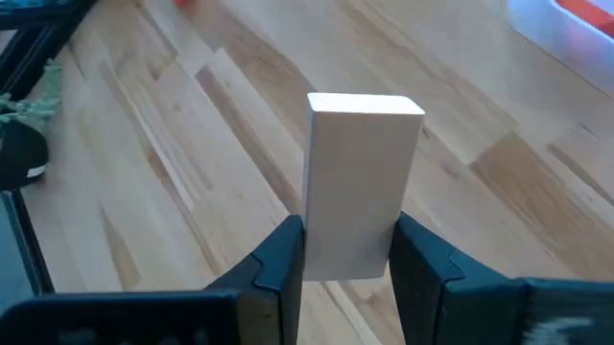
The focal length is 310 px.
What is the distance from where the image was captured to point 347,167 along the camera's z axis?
0.095 metres

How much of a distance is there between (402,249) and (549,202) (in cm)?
17.9

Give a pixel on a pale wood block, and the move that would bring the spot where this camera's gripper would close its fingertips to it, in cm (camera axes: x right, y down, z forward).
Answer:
(363, 177), offset (0.5, -1.7, -1.3)

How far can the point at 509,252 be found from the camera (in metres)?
0.210

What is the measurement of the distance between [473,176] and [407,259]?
17.1 cm

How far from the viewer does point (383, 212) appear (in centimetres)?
10.3

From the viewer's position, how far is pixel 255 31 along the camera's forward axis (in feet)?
1.034

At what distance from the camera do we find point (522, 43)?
0.729 ft

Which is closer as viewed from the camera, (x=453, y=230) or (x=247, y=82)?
(x=453, y=230)

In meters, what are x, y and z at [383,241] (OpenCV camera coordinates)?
(0.025, 0.024, 0.108)

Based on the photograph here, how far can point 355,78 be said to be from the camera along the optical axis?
0.268 m

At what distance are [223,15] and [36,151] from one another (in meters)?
0.314

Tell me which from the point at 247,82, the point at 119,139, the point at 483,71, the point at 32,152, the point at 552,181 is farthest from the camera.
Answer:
the point at 32,152

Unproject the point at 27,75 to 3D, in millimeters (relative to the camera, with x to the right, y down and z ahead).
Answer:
(-417, -144, 452)

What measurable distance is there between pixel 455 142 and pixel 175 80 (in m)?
0.299

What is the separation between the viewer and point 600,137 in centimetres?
19.9

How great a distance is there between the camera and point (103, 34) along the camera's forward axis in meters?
0.413

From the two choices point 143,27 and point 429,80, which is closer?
point 429,80
